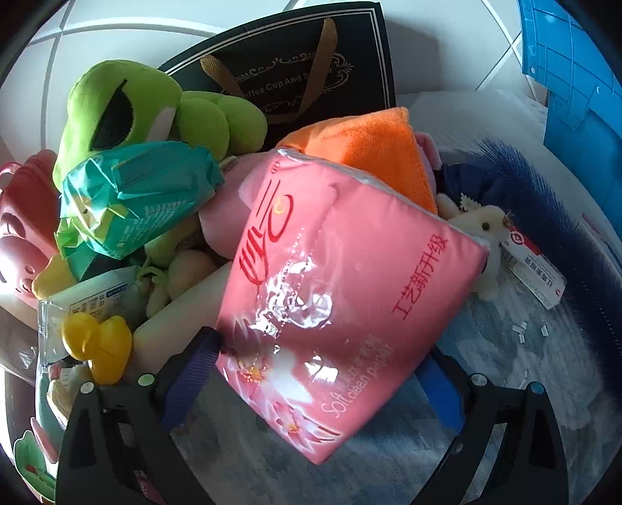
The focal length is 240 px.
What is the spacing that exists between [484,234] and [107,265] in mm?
281

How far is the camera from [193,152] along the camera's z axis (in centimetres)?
11.1

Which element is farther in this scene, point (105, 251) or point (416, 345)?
point (105, 251)

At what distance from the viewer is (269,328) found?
3.36 inches

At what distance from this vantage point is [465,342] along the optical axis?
0.123m

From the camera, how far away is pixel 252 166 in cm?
15.0

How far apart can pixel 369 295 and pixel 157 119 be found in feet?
0.528

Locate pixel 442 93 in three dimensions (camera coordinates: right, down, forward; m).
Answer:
(0.248, -0.318, 0.312)

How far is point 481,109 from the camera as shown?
26.0 centimetres

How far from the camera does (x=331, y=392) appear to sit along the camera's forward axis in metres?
0.073

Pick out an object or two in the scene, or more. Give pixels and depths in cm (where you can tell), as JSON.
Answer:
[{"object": "orange cloth", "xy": [373, 152], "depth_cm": 11.5}, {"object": "black gift bag", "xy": [295, 74], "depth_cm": 20.6}, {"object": "white tiled wall", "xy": [155, 35]}, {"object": "small white bear", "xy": [490, 218], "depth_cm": 11.5}, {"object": "blue brush", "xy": [551, 217]}, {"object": "blue crate", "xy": [575, 78]}]

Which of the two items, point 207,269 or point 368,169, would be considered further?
point 207,269

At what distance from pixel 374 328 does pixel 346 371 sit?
0.018 meters

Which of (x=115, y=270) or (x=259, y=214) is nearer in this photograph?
(x=259, y=214)

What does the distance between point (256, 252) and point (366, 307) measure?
4.4cm

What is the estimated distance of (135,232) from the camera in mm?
106

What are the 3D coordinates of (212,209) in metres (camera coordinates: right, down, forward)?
(-0.067, -0.037, 0.151)

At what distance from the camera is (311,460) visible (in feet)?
0.270
